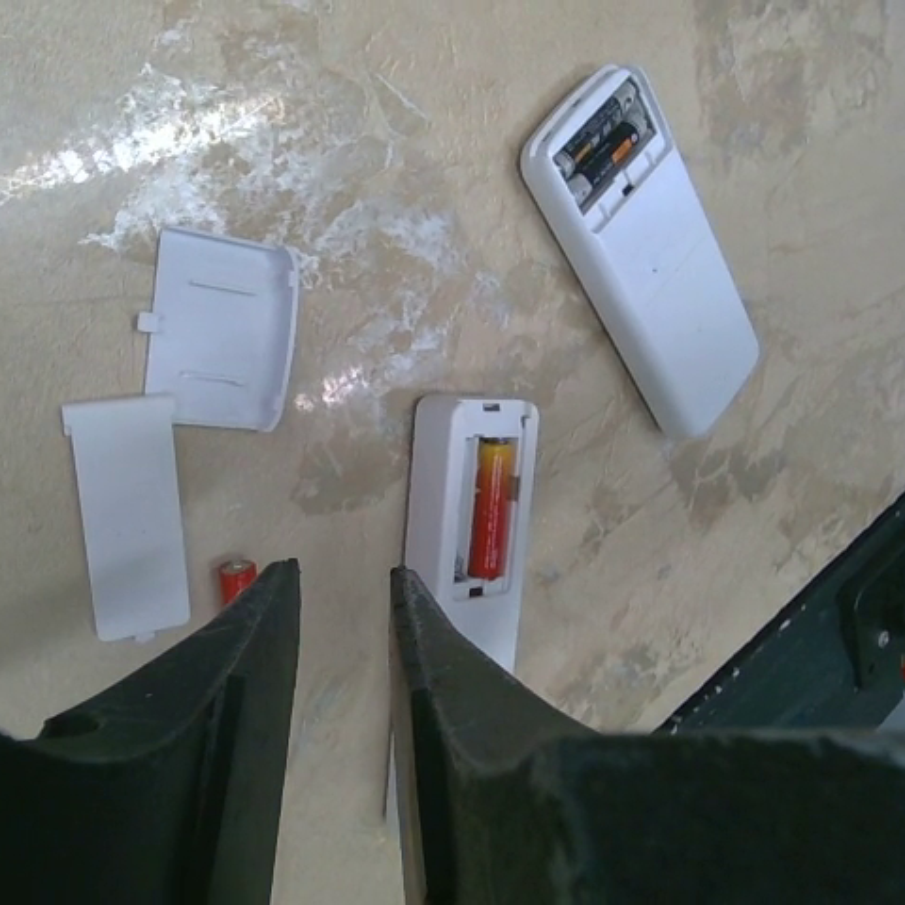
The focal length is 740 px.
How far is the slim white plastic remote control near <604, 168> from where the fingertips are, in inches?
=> 6.6
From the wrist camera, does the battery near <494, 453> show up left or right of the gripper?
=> right
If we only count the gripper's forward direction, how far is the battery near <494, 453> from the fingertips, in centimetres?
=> 6.8
